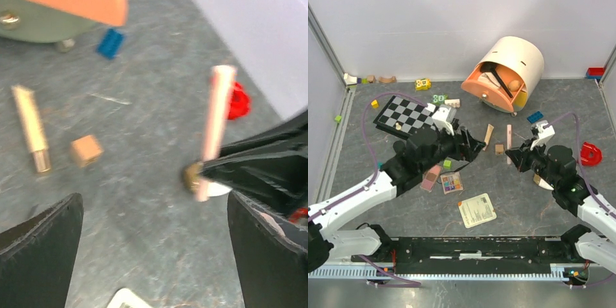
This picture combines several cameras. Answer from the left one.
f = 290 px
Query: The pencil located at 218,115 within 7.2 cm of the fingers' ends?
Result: No
